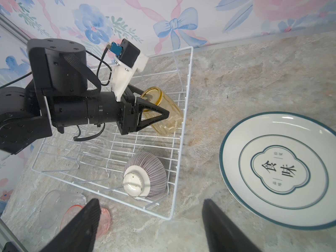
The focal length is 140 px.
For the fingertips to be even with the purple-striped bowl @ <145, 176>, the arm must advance 16.2 centimetres.
